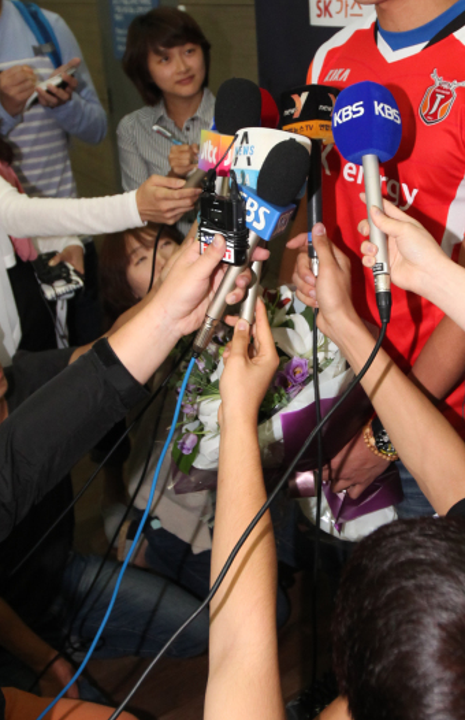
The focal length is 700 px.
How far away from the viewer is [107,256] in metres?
1.98

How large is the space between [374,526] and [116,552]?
3.32ft

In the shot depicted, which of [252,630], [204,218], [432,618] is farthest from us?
[204,218]

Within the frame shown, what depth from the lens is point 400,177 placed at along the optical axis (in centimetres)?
126

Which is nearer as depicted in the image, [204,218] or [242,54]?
[204,218]

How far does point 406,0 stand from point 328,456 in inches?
33.9

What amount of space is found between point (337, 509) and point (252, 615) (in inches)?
24.5

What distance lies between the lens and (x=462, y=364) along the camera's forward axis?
1203mm

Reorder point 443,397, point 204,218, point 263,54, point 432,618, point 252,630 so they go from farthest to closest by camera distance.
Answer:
1. point 263,54
2. point 443,397
3. point 204,218
4. point 252,630
5. point 432,618

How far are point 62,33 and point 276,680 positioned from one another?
235 cm

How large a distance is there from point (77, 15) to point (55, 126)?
2.28 m

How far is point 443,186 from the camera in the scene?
1.23 metres

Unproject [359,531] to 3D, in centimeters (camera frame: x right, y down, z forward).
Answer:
(25, 33, 141)

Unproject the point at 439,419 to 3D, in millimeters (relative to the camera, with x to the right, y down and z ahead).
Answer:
(307, 86, 1032)

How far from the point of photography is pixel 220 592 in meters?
0.85

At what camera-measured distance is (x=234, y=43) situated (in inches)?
103

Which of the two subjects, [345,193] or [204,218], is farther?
[345,193]

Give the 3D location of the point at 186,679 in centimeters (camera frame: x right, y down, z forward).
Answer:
(-11, 81, 198)

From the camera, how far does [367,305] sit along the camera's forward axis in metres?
1.36

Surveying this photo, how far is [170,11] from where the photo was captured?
2268mm

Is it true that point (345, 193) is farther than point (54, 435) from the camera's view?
Yes

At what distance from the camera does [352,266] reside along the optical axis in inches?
54.5

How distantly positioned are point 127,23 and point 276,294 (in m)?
2.82
